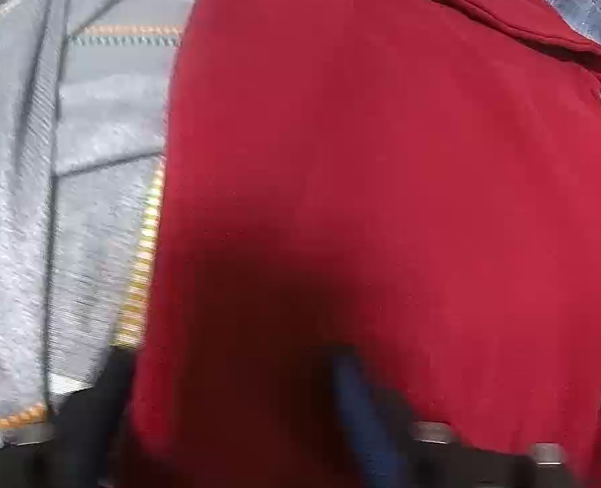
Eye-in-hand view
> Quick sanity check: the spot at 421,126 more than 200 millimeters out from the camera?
No
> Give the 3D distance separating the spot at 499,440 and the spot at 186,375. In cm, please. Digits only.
12.5
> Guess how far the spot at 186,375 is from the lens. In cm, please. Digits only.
10.8
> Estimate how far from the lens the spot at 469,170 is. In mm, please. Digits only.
168
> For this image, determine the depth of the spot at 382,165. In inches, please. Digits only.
6.1
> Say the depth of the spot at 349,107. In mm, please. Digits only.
160
